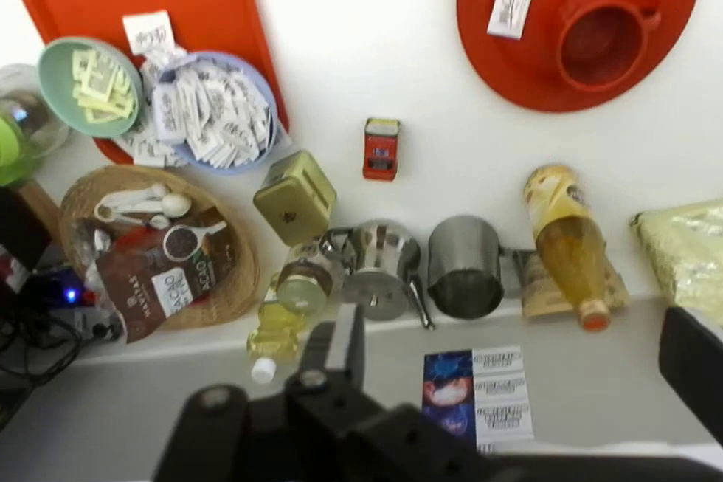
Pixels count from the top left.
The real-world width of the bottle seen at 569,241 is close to 7.2 cm.
